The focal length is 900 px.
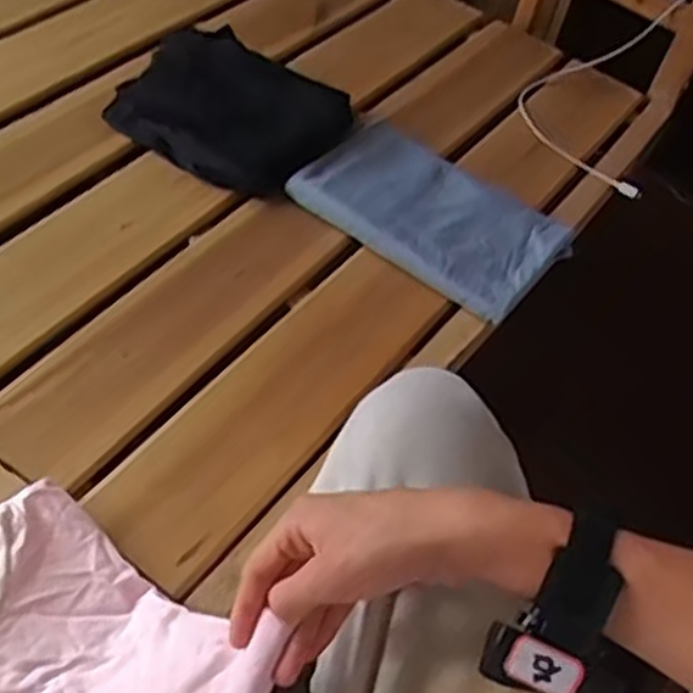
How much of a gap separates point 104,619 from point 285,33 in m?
0.967

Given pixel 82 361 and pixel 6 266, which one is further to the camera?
pixel 6 266

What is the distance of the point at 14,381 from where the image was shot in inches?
32.87

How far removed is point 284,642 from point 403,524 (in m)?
0.114

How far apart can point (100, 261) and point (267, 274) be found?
0.182 metres

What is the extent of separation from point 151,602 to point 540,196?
2.719 feet

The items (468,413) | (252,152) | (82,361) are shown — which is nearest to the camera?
(468,413)

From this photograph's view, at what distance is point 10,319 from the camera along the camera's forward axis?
89.7cm

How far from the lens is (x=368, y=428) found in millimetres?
627

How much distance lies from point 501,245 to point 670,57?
1.829 feet

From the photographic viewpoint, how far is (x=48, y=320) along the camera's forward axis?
0.908 m

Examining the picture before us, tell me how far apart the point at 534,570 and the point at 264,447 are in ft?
1.221

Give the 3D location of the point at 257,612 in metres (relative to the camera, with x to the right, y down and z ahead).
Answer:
(-0.053, 0.158, 0.538)

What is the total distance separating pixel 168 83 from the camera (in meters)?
1.086

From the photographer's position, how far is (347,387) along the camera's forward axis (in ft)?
2.798

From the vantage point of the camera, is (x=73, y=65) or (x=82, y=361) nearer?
(x=82, y=361)

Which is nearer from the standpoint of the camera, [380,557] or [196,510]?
[380,557]

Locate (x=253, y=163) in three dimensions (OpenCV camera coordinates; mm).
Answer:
(-109, -216, 1054)

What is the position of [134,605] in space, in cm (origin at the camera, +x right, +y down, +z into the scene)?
(-16.0, 19.6, 68.8)

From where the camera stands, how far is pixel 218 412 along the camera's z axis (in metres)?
0.814

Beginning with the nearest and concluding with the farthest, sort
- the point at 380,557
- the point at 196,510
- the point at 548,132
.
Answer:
the point at 380,557, the point at 196,510, the point at 548,132

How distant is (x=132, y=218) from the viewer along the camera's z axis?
1.006 m

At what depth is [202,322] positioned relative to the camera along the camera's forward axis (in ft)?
2.948
